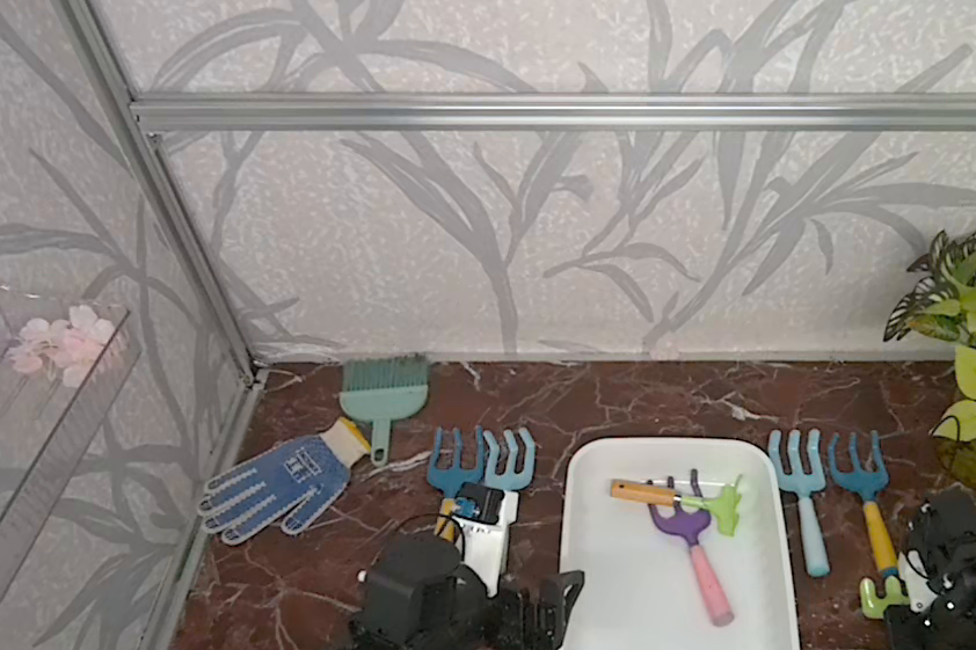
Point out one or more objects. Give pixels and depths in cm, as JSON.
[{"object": "blue dotted work glove", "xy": [293, 476], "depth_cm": 109.7}, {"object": "pink artificial flowers", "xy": [66, 347], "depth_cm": 78.2}]
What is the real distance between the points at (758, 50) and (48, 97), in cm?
73.4
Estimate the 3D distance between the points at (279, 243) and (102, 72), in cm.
27.6
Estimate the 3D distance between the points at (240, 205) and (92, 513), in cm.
41.2
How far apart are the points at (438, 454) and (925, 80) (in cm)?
73.9
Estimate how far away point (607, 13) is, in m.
0.901
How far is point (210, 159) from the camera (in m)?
1.020
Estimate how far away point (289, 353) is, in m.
1.250
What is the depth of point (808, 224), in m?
1.107
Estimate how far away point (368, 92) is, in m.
0.959
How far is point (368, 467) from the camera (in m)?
1.114
